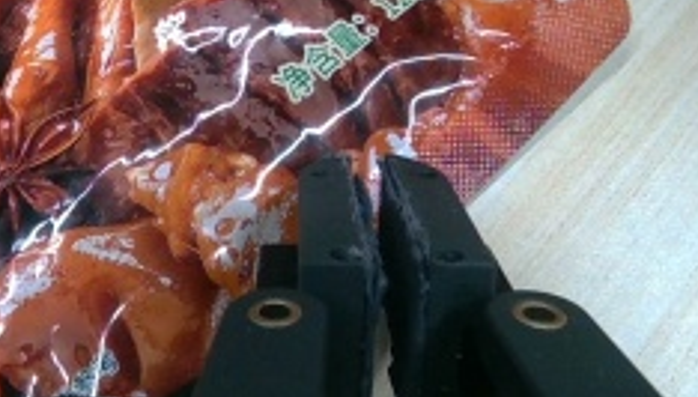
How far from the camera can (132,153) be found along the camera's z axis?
10.7 cm

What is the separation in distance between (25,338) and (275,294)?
5.3 centimetres

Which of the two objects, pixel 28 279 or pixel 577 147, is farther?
pixel 577 147

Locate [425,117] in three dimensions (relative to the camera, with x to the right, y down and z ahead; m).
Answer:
(0.013, -0.014, 0.114)

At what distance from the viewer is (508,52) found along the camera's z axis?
117 mm

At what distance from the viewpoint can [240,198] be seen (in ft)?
0.35

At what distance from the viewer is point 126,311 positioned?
102 mm

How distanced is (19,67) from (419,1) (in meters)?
0.07

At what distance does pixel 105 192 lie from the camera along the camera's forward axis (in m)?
0.10

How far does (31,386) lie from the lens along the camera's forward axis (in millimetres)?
99

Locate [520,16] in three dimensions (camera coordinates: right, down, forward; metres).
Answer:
(0.031, -0.033, 0.119)

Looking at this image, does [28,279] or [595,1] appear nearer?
[28,279]

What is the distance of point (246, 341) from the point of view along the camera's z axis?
0.06 m

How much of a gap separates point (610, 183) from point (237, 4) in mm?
75

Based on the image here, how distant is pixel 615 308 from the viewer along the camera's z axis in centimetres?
11.2

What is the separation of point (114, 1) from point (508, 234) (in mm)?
84

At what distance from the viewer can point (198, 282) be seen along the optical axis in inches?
4.10

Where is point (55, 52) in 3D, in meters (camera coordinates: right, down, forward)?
(-0.054, -0.027, 0.116)

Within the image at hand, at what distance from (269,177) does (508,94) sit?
0.04 m

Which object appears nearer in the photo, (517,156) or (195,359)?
(195,359)
